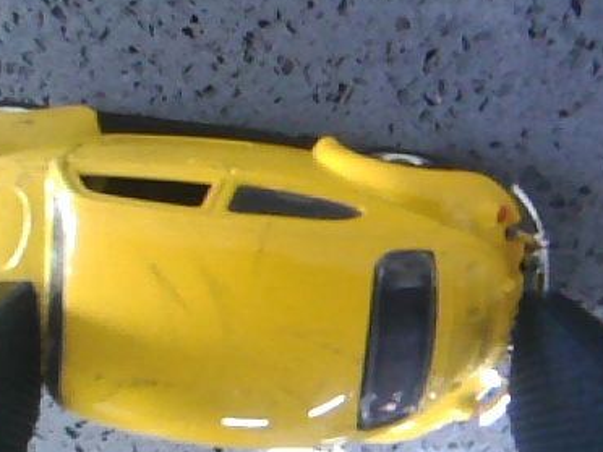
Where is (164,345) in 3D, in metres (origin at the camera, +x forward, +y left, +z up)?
(0.107, 0.018, -0.016)

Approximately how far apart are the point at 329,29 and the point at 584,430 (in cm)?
7.5

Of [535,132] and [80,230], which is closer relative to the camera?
[80,230]

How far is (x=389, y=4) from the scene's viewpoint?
13.4 centimetres

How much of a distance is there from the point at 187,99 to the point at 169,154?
3.1 cm

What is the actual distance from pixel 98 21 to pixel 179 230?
57 mm

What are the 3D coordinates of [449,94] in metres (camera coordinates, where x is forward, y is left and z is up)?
(0.136, -0.025, 0.022)

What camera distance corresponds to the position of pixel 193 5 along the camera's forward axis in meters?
0.14

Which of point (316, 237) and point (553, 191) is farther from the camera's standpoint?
point (553, 191)

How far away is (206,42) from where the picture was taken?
140 millimetres

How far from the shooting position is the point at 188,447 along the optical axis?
158 millimetres

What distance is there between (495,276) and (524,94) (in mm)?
37

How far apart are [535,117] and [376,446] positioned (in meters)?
0.07

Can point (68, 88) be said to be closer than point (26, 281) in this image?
No

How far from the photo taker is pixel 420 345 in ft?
0.36

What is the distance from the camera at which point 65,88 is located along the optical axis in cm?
14.6

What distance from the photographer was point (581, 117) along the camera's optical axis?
13.4cm

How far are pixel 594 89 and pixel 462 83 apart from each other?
21mm

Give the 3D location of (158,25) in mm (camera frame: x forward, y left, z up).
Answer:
(141, 26, 36)

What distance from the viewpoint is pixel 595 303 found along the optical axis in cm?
14.1

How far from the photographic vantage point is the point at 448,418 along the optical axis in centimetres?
11.8
